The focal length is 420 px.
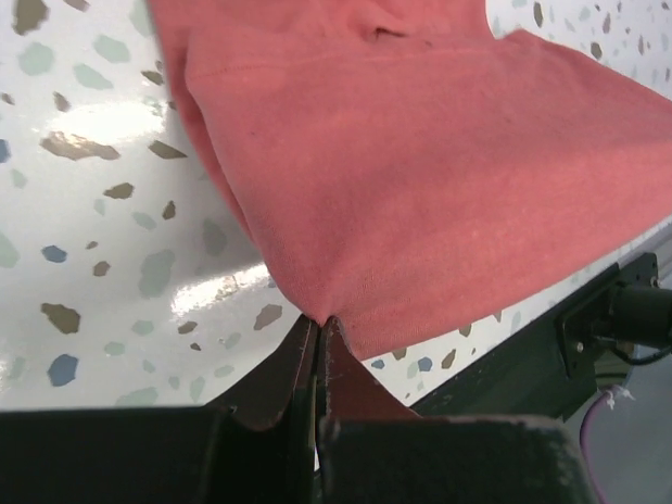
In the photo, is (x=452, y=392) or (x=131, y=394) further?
(x=452, y=392)

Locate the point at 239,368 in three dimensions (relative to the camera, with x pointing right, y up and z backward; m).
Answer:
(-0.057, -0.069, -0.252)

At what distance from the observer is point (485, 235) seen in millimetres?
171

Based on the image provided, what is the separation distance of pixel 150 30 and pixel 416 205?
0.163 metres

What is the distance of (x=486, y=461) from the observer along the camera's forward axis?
3.1 cm

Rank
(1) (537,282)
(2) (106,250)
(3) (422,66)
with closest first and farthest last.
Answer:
(1) (537,282) < (2) (106,250) < (3) (422,66)

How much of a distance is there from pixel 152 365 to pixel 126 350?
0.016 metres

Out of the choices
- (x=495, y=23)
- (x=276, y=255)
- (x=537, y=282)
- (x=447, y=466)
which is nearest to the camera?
(x=447, y=466)

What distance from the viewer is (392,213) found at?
0.529 ft

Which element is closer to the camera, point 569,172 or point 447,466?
point 447,466

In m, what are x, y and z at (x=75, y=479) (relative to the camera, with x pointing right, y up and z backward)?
(-0.019, -0.017, -0.031)

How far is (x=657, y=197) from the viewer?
0.215m

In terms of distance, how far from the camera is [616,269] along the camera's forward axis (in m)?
0.465

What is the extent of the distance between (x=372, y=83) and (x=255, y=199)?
0.120 meters

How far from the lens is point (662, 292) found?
409 mm

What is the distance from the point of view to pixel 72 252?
20.4 cm

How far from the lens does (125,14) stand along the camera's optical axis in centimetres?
20.7

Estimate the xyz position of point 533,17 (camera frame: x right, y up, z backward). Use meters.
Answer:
(0.173, 0.205, -0.365)

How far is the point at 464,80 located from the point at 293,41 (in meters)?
0.112

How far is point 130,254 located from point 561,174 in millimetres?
212

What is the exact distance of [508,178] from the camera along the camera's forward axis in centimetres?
18.1

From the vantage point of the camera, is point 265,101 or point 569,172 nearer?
point 569,172

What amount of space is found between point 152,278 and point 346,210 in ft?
0.399
